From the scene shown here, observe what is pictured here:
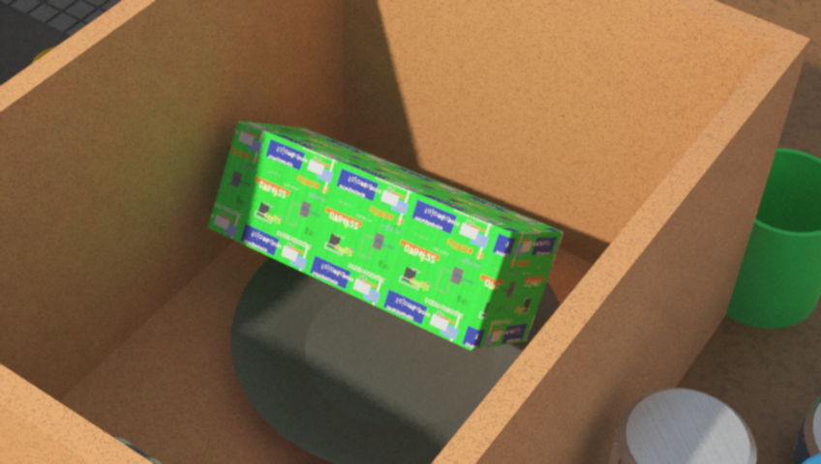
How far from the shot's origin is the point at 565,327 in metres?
0.556

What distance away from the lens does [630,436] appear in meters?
0.639

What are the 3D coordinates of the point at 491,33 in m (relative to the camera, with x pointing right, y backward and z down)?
(0.048, -0.803, -0.118)

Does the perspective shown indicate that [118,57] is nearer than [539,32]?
Yes

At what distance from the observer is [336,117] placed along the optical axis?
0.924m

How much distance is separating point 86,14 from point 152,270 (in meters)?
0.295

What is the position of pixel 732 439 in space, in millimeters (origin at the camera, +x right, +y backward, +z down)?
(151, -639, 98)

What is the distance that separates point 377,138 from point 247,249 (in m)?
0.123

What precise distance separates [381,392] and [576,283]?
6.02 inches

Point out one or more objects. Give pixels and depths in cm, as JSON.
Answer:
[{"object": "box", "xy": [385, 234], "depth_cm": 74.5}]

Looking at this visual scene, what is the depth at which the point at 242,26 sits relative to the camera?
77.8 centimetres

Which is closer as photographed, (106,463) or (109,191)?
(106,463)

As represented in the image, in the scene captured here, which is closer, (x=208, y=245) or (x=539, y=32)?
(x=539, y=32)

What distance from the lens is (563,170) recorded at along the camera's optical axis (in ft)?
2.748

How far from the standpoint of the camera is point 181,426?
0.778 meters

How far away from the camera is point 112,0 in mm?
1035

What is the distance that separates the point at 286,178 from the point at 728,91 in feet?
0.822

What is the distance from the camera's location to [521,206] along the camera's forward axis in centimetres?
88.1
